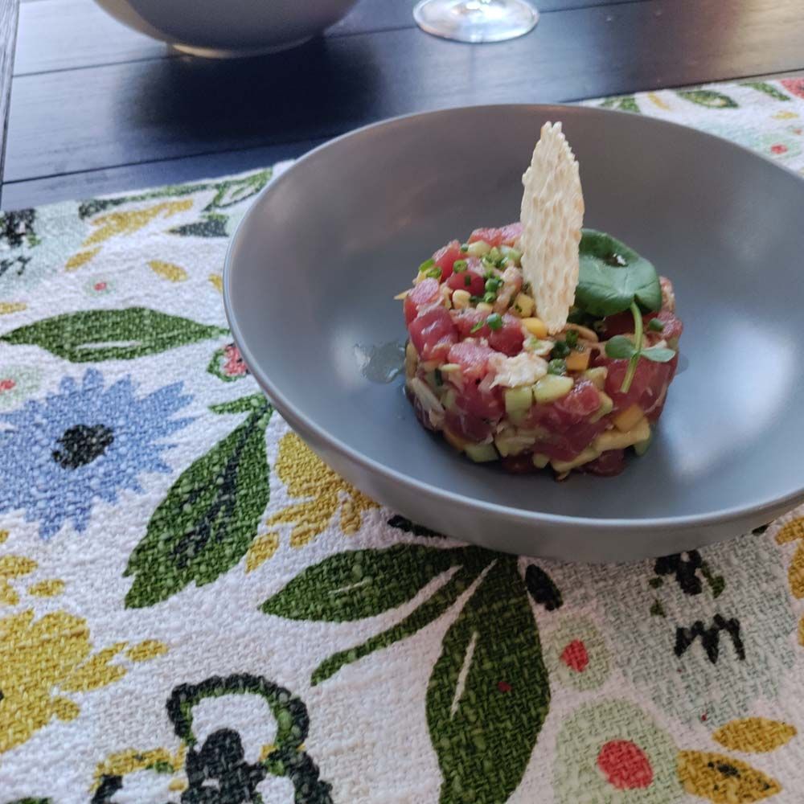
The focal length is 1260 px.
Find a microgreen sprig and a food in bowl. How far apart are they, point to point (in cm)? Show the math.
Microgreen sprig: pixel (635, 350), depth ≈ 40.7 cm
Food in bowl: pixel (543, 336), depth ≈ 41.7 cm
Offset across the image ≈ 2.9 cm
Depth offset = 41.7 − 40.7 = 1.0 cm
Distance = √(offset across the image² + depth offset²) = √(2.9² + 1.0²) = 3.1 cm
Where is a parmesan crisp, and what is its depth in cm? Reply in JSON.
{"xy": [552, 226], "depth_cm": 40.8}
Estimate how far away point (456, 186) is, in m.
0.500
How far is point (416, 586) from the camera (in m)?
0.400
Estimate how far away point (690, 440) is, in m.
0.435
